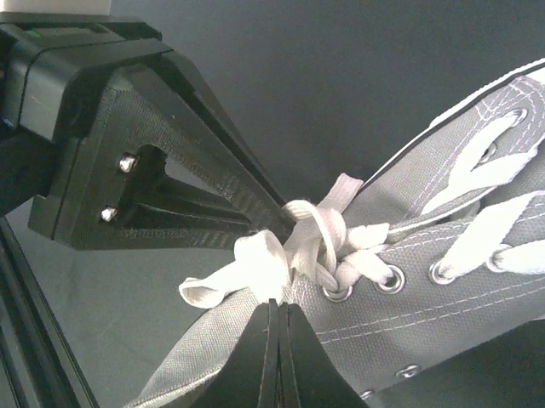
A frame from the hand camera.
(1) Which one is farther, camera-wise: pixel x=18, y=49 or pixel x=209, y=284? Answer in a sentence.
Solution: Pixel x=209, y=284 is deeper.
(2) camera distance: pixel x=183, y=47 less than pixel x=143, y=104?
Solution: No.
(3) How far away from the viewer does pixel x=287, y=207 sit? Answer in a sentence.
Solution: That's 13.0 centimeters.
